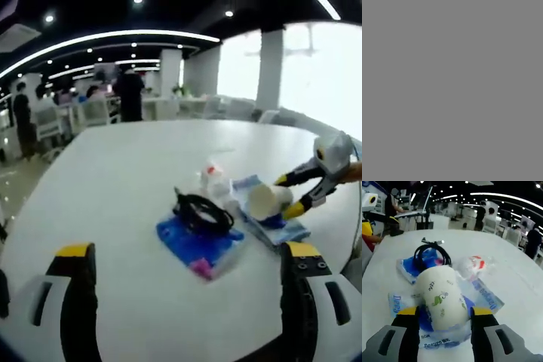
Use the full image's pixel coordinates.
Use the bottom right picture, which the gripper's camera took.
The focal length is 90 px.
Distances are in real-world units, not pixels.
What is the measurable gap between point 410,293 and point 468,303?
12.0 centimetres

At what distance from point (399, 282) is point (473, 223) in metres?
5.132

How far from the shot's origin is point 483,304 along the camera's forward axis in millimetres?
162

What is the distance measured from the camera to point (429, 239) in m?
0.424

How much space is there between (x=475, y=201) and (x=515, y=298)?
5.666 metres

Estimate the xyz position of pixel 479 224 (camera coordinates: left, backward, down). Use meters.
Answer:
(-1.118, -2.926, -1.862)

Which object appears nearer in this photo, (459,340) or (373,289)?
(459,340)

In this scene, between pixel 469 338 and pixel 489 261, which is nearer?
pixel 469 338

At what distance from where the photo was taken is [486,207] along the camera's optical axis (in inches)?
97.68

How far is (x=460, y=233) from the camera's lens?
594 mm

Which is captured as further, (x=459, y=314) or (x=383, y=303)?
(x=383, y=303)

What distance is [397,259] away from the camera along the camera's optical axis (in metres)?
0.247

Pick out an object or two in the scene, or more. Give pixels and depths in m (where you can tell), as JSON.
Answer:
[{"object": "black cable coil", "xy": [432, 253]}, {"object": "blue packet", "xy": [409, 271], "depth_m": 0.183}, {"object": "blue-and-white wipes pack", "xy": [485, 296], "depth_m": 0.174}, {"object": "white paper cup", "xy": [440, 296], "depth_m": 0.090}]

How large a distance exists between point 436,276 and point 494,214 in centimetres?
298.9

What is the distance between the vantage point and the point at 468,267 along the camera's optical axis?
203 millimetres

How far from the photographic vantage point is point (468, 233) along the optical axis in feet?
2.124

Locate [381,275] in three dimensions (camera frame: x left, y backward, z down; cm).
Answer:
(20.1, -18.1, 1.3)

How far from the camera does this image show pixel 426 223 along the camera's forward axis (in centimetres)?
78.4
